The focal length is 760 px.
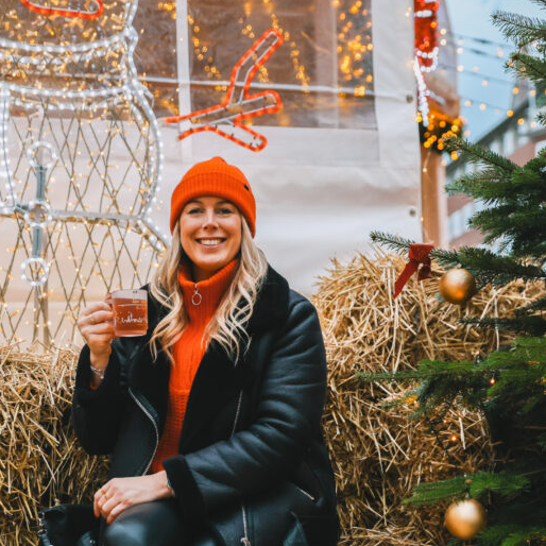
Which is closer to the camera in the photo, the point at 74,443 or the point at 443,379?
the point at 443,379

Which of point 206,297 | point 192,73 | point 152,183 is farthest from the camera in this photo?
point 192,73

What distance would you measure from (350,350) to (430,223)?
1.70 meters

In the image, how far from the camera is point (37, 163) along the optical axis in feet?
8.22

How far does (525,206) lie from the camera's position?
1838mm

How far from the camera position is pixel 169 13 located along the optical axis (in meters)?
3.19

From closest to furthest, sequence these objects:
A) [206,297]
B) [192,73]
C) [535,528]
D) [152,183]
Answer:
[535,528], [206,297], [152,183], [192,73]

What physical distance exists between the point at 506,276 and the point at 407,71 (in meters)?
1.76

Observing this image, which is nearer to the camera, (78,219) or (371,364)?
(371,364)

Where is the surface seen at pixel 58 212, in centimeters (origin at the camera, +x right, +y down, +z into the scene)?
(-76, -21, 268)

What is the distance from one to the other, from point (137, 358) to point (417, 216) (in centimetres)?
185

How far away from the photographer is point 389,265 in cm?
241

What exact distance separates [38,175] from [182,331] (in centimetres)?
100

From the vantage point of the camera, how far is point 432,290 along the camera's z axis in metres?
2.34

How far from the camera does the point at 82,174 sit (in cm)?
305

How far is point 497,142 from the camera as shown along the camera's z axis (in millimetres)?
4058

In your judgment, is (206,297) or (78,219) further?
(78,219)

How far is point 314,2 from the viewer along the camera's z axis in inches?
132

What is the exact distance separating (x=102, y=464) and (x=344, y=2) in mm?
2305

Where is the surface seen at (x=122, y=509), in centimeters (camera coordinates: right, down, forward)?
(-32, 51, 163)

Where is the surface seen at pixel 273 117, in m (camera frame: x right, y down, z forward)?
(0.00, -0.67, 3.27)

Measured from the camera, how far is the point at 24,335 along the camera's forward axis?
2.99m

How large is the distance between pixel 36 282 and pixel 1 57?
0.80 m
